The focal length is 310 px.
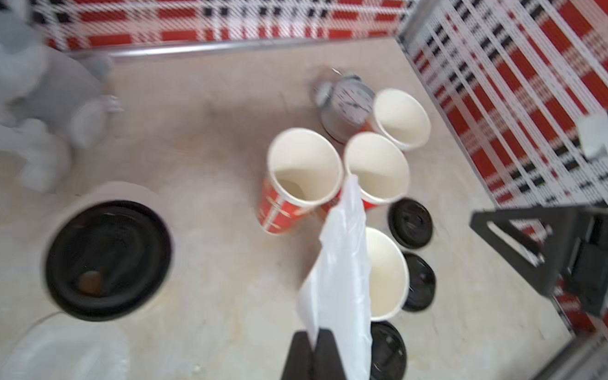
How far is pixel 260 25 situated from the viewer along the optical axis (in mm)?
642

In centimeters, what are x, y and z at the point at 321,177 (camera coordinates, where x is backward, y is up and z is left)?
(-39.8, 1.7, -2.4)

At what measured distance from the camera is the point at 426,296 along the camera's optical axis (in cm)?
50.9

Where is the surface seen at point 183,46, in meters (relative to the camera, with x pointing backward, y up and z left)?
(-0.570, 0.252, 0.225)

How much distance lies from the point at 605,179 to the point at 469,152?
0.853 ft

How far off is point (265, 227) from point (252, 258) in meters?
0.046

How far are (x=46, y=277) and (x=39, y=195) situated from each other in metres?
0.237

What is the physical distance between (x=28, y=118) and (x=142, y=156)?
141mm

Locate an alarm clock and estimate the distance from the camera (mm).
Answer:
[344, 108], 562 mm

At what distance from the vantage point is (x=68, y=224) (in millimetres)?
244

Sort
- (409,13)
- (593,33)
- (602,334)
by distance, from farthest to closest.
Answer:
(409,13), (602,334), (593,33)

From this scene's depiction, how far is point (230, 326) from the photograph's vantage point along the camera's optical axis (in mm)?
423

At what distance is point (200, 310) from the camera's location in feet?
1.374

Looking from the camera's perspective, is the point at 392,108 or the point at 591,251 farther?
the point at 392,108

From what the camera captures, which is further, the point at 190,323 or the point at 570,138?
the point at 570,138

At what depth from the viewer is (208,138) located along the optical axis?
0.512 metres

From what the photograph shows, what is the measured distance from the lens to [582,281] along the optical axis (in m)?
0.220

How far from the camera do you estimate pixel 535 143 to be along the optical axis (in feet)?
2.029
